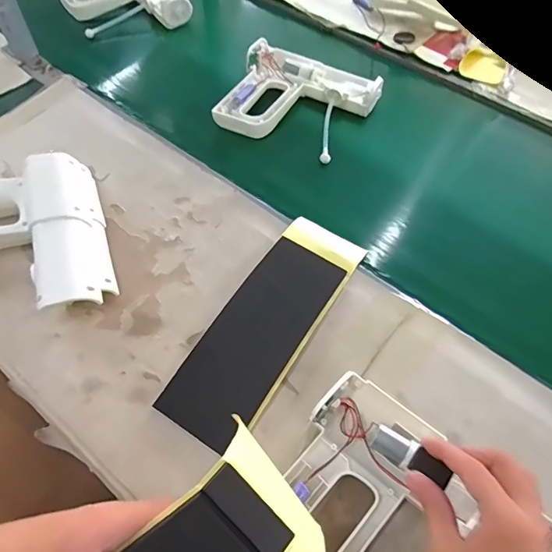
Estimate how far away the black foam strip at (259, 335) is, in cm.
48.0
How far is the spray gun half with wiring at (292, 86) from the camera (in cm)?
66.6
